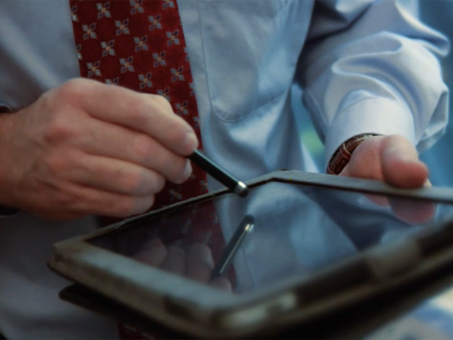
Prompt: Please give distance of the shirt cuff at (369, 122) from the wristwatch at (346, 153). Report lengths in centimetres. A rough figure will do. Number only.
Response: 6

